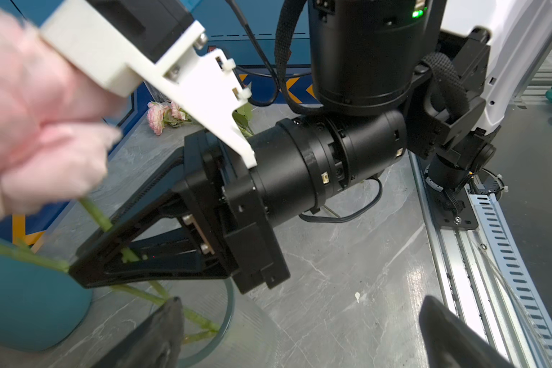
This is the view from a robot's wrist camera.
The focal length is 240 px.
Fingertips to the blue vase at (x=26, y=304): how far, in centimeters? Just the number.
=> 40.7
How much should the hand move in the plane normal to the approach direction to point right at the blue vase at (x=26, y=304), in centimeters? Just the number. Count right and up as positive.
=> (-33.6, -18.3)
